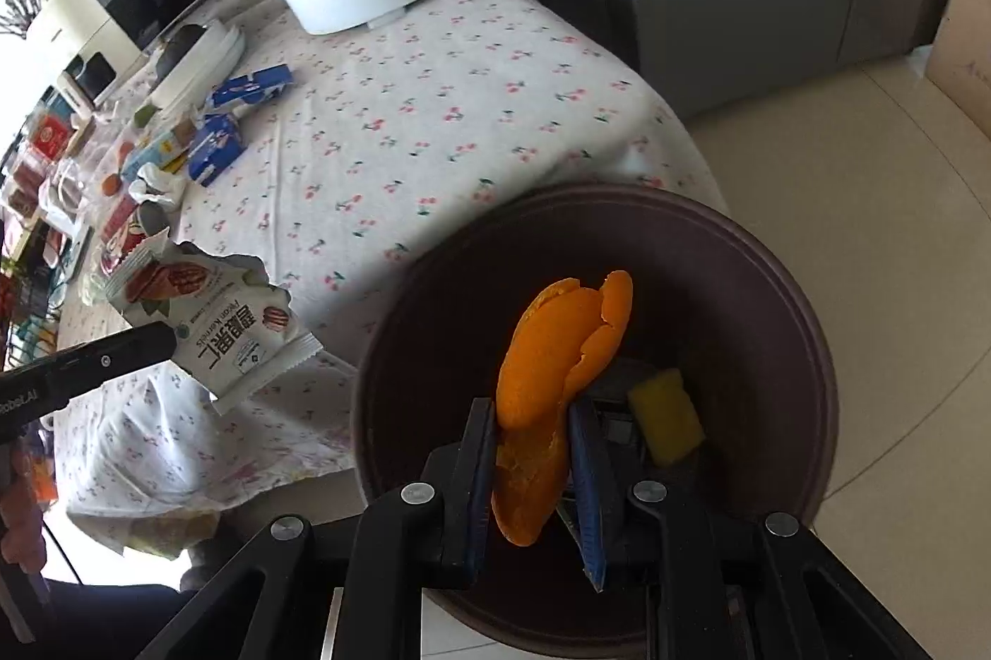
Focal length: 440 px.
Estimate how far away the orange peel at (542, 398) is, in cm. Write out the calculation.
Actual size: about 6.8 cm
Opposite edges: (496, 519), (586, 287)
Size in the image = sqrt((586 - 496)^2 + (519 - 287)^2) = 249 px
Distance from the camera = focal length * actual size / size in the image = 440 * 6.8 / 249 = 12.0 cm
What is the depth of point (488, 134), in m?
0.246
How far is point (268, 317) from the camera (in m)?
0.171
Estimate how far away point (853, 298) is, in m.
0.446
